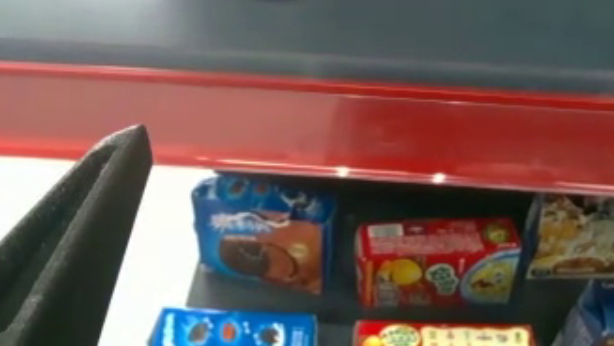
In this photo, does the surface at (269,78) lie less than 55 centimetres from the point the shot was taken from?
yes
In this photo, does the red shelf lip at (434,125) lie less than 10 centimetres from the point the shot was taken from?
no
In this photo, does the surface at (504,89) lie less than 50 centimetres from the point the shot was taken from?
yes
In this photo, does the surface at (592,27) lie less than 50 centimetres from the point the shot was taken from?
yes
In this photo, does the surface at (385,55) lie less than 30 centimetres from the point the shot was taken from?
yes
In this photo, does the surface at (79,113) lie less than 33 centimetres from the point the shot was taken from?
yes
